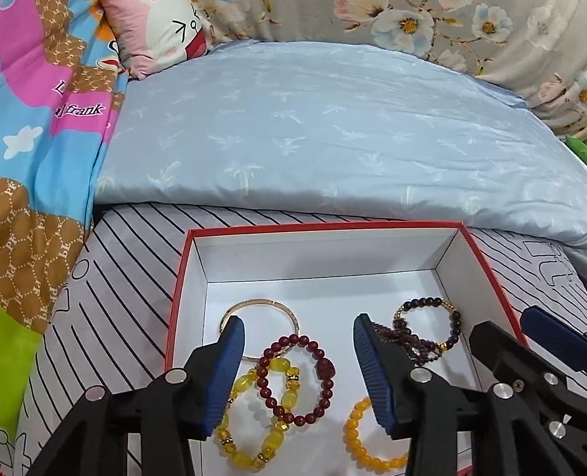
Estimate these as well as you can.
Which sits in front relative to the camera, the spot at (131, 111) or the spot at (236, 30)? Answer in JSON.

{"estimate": "spot at (131, 111)"}

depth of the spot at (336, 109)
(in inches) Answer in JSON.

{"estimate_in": 17.3}

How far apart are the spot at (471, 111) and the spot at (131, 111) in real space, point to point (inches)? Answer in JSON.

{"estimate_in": 30.1}

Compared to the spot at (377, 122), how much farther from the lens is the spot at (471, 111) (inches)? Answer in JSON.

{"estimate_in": 6.2}

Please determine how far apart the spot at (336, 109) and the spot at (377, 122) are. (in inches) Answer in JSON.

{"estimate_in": 2.8}

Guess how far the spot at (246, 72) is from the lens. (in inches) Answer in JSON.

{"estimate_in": 22.6}

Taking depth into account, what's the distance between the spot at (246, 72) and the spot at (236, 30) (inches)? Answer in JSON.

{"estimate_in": 15.8}

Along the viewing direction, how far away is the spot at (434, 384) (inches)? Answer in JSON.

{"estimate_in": 2.6}

